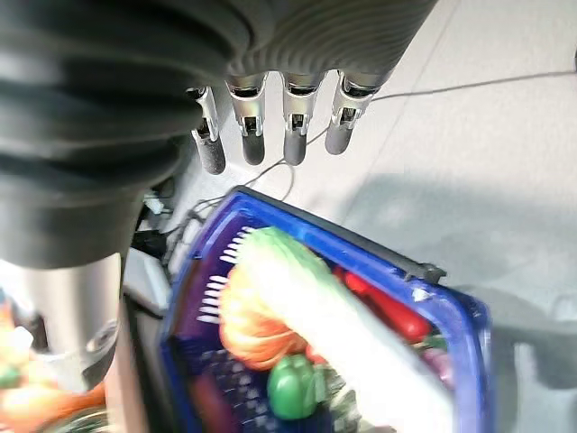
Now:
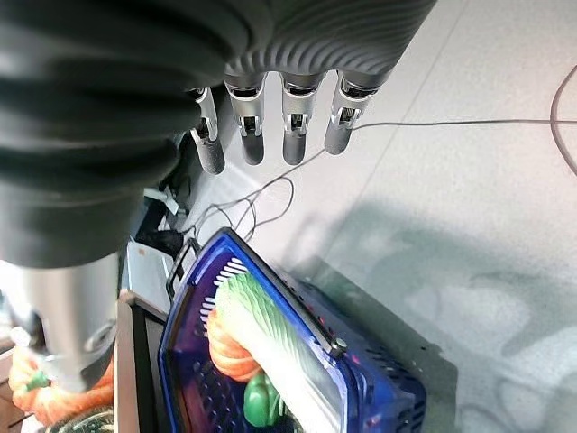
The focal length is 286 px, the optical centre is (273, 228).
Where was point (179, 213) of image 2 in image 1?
[163, 213]
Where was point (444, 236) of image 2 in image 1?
[475, 197]
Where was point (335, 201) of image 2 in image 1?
[344, 179]
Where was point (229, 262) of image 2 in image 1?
[240, 231]
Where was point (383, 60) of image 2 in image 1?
on the gripper
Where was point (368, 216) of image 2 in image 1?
[383, 188]
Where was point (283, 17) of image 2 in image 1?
on the gripper
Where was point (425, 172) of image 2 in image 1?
[444, 136]
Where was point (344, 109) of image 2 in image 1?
on the gripper
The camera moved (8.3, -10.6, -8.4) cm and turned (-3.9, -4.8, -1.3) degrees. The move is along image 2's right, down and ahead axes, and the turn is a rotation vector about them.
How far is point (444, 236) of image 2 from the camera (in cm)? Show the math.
Match in image 1: (475, 197)
Lens distortion: small
With the camera's turn undone = (475, 197) rotated by (3.9, 4.8, 1.3) degrees = (516, 180)
Shift in x = 516 - 444 = 72 px
Pixels from centre = 516 - 273 = 243 px
Depth = (focal length * move right - pixels from centre * move ahead) / shift = (286 * 8.3 - 243 * (-8.4)) / 72 = (2373.8 - (-2041.2)) / 72 = 4415 / 72 = 61.3 cm
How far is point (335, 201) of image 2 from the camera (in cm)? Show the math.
Match in image 1: (344, 179)
Lens distortion: small
With the camera's turn undone = (344, 179) rotated by (3.9, 4.8, 1.3) degrees = (373, 159)
Shift in y = 159 - 201 = -42 px
Pixels from centre = 159 - 228 = -69 px
Depth = (focal length * move down - pixels from centre * move ahead) / shift = (286 * (-10.6) - (-69) * (-8.4)) / (-42) = (-3031.6 - 579.6) / (-42) = -3611.2 / (-42) = 86.0 cm
